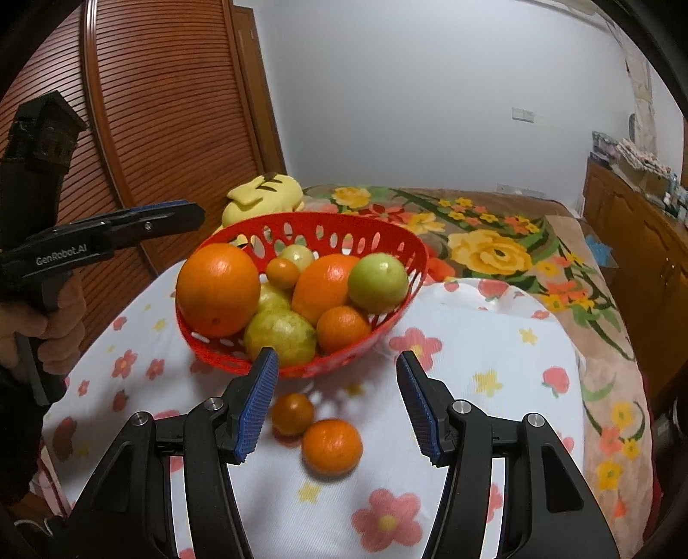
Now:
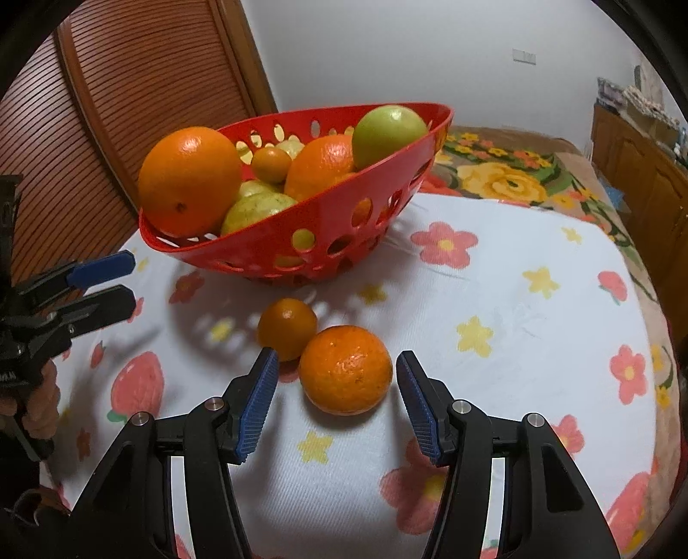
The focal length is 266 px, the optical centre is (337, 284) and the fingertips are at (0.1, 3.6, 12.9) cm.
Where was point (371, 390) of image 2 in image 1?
[348, 458]
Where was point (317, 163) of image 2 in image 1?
[320, 284]
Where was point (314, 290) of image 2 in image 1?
[312, 380]
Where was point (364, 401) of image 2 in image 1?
[344, 465]
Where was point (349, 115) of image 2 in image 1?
[349, 223]
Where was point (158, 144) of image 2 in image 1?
[194, 253]
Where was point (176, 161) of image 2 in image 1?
[212, 285]
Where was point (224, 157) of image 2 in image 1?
[249, 283]
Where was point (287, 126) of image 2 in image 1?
[296, 226]
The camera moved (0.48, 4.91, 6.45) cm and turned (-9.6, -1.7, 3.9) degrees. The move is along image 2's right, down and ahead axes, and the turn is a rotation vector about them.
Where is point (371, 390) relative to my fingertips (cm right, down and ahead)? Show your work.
In image 1: (348, 458)
Lens distortion: too large to triangulate
Depth by eye: about 11.0 cm
Right of the camera: about 1.5 cm
Down from the camera: about 4.7 cm
Offset = (right, down, depth) - fingertips = (1.5, 4.7, 11.0) - (0.1, 3.6, 12.9) = (1.4, 1.1, -1.9) cm
Between the fingers? yes
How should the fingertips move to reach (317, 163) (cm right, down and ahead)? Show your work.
In image 1: (320, 284)
Lens distortion: too large to triangulate
Depth by eye: about 17.7 cm
Right of the camera: about -1.4 cm
Down from the camera: about -8.7 cm
Offset = (right, down, depth) - fingertips = (-1.4, -8.7, 17.7) - (0.1, 3.6, 12.9) = (-1.5, -12.3, 4.8) cm
Between the fingers? no
